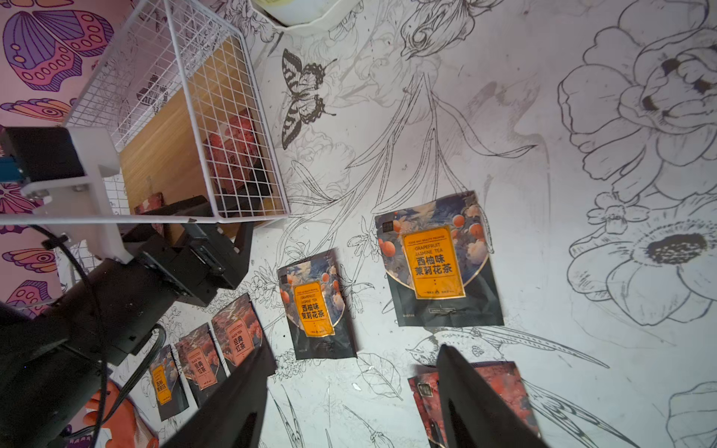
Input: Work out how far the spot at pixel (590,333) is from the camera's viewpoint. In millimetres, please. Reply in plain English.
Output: From where the picture was taken, the spot at pixel (590,333) is about 157 millimetres away.
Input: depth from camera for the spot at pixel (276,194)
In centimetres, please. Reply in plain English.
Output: From the lens, the spot at pixel (276,194) is about 25.8 centimetres away.
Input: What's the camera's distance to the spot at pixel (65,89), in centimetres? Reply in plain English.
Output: The spot at pixel (65,89) appears at a camera distance of 49.7 centimetres.
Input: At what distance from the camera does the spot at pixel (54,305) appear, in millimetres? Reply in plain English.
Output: From where the picture was taken, the spot at pixel (54,305) is about 150 millimetres away.
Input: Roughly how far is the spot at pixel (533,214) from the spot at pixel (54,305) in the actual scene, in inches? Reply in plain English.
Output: Straight-line distance, the spot at pixel (533,214) to the spot at pixel (54,305): 12.0 inches.
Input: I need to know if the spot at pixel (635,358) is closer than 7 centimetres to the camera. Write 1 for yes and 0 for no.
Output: 0
